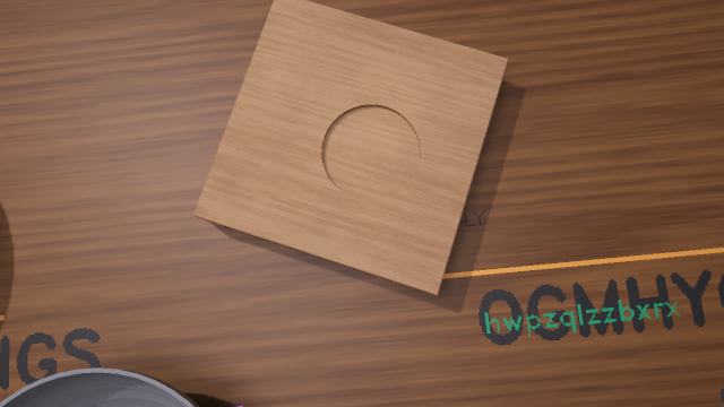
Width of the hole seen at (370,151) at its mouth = 4 cm
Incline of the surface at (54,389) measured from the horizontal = 65 deg
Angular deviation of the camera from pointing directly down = 9 deg
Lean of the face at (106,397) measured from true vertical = 42 deg
